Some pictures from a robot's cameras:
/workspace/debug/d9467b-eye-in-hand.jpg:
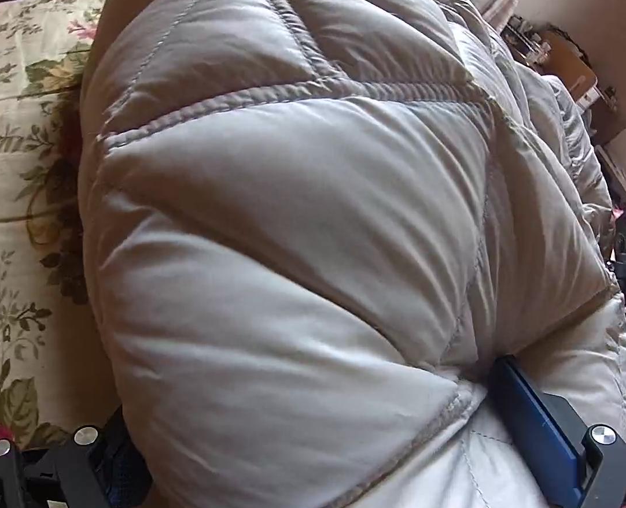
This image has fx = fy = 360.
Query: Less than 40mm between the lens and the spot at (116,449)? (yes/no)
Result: No.
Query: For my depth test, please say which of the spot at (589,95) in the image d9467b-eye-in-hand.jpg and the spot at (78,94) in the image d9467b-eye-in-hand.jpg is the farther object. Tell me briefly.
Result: I'd go with the spot at (589,95) in the image d9467b-eye-in-hand.jpg.
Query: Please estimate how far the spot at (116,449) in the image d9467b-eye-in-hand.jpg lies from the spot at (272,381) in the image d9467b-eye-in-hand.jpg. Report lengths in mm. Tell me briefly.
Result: My estimate is 50mm.
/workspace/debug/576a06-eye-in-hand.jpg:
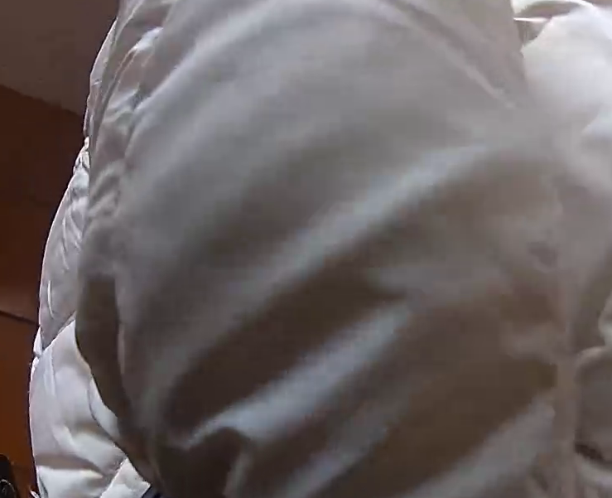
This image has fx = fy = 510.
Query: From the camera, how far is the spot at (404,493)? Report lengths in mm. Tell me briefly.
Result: It's about 54mm away.
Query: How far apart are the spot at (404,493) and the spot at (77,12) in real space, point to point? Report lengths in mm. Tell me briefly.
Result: Best guess: 1704mm.
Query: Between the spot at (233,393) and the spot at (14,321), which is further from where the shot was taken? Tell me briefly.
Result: The more distant is the spot at (14,321).
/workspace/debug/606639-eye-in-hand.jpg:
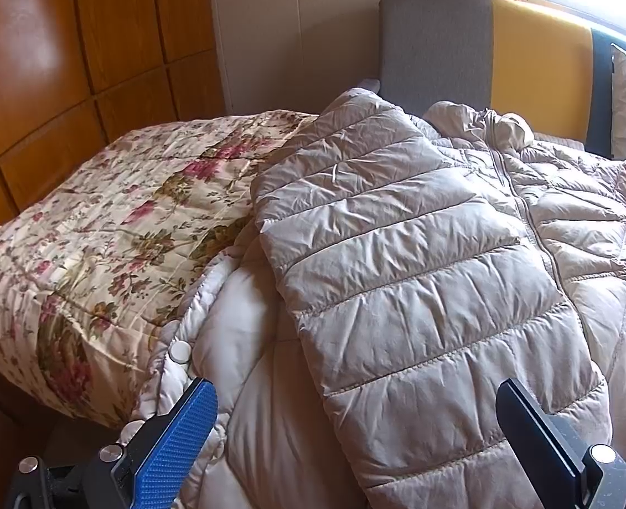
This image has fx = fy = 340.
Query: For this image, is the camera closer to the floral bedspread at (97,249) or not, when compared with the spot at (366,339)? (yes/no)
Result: No.
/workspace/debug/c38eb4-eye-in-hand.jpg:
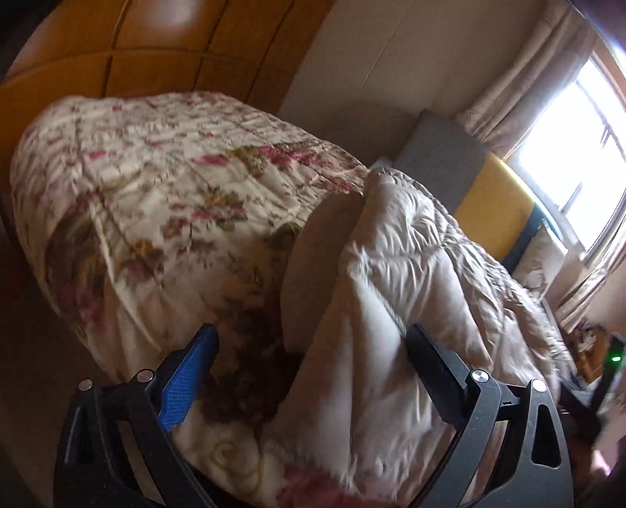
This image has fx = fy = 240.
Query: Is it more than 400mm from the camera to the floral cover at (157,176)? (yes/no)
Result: No.
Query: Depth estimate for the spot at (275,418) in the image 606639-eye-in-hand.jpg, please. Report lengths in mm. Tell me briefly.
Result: That's 158mm.
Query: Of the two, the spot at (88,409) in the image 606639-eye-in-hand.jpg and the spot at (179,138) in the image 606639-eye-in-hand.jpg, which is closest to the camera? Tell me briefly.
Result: The spot at (88,409) in the image 606639-eye-in-hand.jpg is closer.
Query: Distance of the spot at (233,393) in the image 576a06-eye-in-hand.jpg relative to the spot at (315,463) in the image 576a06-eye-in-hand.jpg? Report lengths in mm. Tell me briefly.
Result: I get 13mm.
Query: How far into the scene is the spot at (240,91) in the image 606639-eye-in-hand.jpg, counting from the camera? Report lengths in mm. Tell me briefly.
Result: Approximately 1549mm.
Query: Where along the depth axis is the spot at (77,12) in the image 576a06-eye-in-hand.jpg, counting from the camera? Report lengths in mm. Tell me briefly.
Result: That's 1369mm.
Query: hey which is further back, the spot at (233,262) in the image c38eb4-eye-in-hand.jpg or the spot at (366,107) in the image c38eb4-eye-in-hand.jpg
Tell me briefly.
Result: The farther one is the spot at (366,107) in the image c38eb4-eye-in-hand.jpg.
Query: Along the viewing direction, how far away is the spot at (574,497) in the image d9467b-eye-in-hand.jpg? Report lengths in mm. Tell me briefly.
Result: Around 52mm.
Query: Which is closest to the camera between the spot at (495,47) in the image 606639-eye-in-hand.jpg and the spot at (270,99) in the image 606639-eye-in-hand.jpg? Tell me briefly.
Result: The spot at (495,47) in the image 606639-eye-in-hand.jpg.
